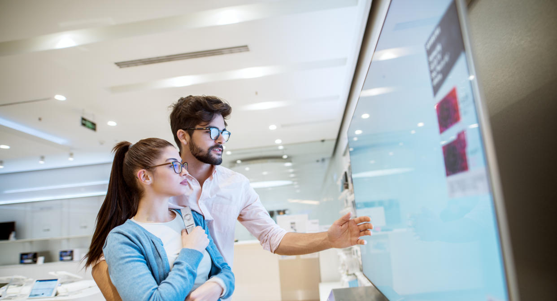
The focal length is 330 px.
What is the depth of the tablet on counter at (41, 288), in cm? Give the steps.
Endpoints: (28, 298), (57, 279)
True size ≈ 37.2 cm
Size in pixels = sqrt((57 - 28)^2 + (298 - 279)^2) = 35 px
Distance from the camera = focal length * true size / size in pixels = 330 * 37.2 / 35 = 350.7 cm
